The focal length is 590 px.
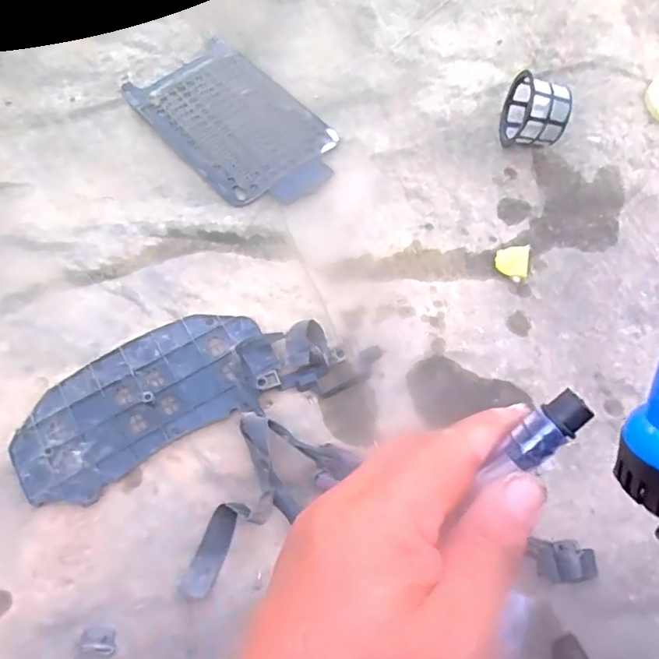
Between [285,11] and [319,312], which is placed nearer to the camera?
[319,312]

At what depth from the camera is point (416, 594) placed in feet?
0.594

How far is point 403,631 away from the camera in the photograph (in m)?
0.175

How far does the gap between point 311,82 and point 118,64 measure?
1.181ft

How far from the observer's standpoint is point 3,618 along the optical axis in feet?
2.193

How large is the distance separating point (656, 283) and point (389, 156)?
45.0 cm

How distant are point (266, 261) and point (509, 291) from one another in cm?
36.4

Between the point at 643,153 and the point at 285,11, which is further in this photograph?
the point at 285,11

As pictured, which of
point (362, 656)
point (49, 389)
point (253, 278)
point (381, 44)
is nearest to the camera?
point (362, 656)

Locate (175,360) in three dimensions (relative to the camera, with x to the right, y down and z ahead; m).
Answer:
(-0.211, 0.042, 0.816)

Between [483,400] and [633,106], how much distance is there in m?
0.625

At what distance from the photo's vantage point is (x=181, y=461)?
0.760 metres

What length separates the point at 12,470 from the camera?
0.748 metres

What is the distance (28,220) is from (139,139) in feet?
0.723

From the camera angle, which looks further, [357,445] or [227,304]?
[227,304]

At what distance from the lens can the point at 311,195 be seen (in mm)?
937

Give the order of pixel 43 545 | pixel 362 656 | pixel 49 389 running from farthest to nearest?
pixel 49 389
pixel 43 545
pixel 362 656

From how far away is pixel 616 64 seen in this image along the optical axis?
3.517 feet

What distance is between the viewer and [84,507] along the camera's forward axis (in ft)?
2.402

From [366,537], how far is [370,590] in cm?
1.5

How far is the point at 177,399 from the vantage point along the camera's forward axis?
79.3cm

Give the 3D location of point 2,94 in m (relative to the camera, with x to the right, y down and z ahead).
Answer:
(-0.575, -0.413, 1.047)

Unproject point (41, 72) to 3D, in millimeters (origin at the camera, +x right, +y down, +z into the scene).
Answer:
(-521, -464, 1076)
